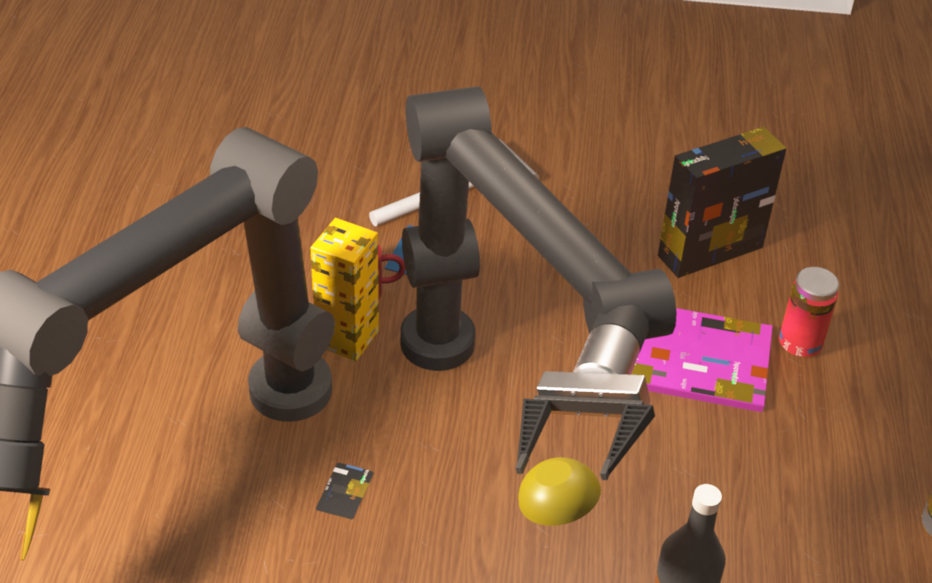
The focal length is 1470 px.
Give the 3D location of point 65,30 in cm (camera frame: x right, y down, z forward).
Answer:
(-75.2, -48.9, 275.1)

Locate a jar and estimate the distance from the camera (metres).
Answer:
(809, 312), 2.138 metres

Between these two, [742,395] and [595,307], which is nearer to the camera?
[595,307]

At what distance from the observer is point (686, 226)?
7.379 ft

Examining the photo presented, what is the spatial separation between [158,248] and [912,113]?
152.5 cm

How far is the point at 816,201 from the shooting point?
2.471 m

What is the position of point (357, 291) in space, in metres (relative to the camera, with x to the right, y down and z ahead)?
(-0.153, -0.001, 2.080)

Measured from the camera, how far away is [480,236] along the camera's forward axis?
7.802 feet

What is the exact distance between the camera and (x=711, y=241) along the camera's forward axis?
2302mm

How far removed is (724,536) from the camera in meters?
1.965

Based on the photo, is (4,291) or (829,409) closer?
(4,291)

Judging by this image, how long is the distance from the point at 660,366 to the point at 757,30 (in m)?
0.949

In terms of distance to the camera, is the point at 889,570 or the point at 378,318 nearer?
the point at 889,570

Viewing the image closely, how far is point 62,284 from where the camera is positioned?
167.2 centimetres

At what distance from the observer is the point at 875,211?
2458 millimetres

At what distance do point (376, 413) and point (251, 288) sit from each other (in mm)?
321

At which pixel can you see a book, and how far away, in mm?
[709,361], 2177 mm

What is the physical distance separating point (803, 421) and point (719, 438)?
0.131 m

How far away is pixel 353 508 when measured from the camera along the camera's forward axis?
197.6cm
